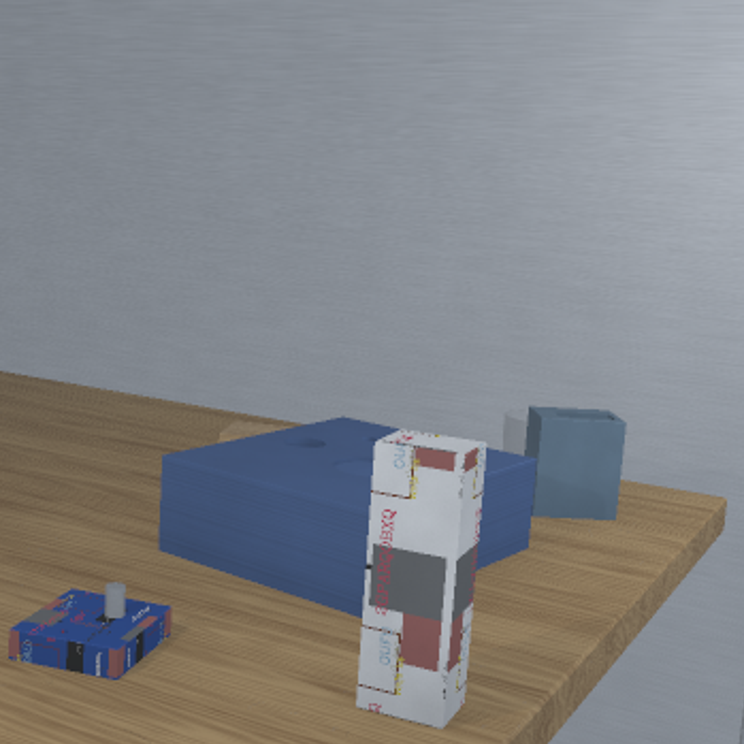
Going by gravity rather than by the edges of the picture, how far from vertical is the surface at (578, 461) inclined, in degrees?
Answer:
~0°.
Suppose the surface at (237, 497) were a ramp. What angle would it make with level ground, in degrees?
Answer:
~90°.
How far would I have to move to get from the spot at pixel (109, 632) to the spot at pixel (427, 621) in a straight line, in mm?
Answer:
~162 millimeters.
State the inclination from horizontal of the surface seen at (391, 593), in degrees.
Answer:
~90°.
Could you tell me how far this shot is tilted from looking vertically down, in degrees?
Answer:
~80°.
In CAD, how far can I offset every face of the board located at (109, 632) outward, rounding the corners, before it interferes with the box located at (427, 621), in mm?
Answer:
~114 millimeters.
